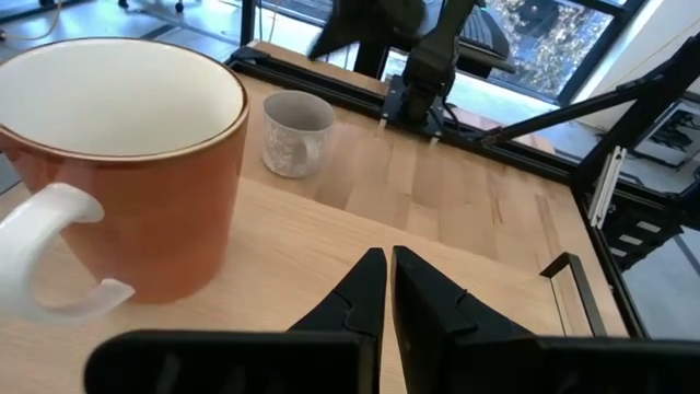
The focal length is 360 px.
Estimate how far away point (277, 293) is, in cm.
23.4
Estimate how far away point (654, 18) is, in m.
2.707
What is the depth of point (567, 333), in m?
0.270
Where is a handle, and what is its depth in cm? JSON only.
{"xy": [61, 206], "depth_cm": 11.9}
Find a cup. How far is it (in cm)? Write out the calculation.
Location: (125, 108)
Endpoints: (124, 38), (124, 300)
Size in pixels = 300 − 38 = 262 px
True size ≈ 13.1 cm
Distance = focal length × true size ÷ size in pixels = 360 × 13.1 ÷ 262 = 18.0 cm
